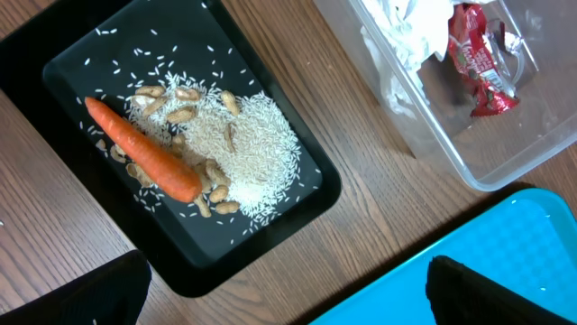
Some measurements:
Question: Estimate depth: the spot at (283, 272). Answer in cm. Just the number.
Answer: 31.8

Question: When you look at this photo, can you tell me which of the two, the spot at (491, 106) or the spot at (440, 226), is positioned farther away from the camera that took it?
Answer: spot at (440, 226)

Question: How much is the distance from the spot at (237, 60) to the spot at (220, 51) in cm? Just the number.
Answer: 1.8

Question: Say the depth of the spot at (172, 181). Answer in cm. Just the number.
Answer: 26.2

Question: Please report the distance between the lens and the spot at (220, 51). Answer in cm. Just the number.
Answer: 28.0

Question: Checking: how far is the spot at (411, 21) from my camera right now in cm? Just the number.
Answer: 25.6

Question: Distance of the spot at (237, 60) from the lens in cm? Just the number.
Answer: 28.2

